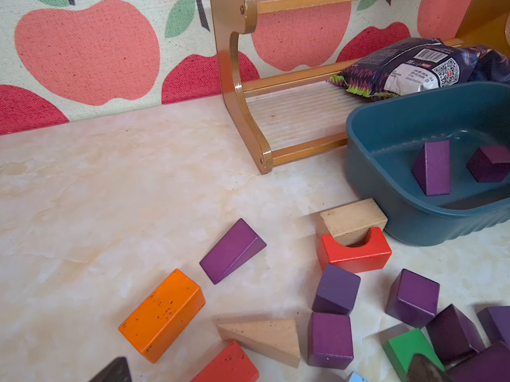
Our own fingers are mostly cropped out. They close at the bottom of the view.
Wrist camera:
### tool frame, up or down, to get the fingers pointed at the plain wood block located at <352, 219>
Down.

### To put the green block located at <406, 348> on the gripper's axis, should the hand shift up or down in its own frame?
Down.

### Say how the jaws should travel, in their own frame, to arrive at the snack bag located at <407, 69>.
Right: 7.4 inches, up: 3.3 inches, forward: 13.4 inches.

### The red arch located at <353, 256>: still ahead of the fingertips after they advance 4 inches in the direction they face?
Yep.

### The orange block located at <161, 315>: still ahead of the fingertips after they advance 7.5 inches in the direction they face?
Nope.

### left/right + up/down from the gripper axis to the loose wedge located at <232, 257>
Left: 1.2 inches, down: 2.6 inches.

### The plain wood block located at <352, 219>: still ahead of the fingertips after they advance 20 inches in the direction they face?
Nope.

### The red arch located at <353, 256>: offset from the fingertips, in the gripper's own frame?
Right: 3.1 inches, down: 2.1 inches, forward: 5.4 inches.

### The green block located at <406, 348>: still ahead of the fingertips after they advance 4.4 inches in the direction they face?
Nope.

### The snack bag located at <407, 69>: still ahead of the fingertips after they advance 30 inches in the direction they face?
Nope.

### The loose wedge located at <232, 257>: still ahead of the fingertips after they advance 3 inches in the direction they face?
Yep.

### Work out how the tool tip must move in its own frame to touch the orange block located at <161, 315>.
Left: 3.1 inches, down: 2.8 inches, forward: 3.6 inches.

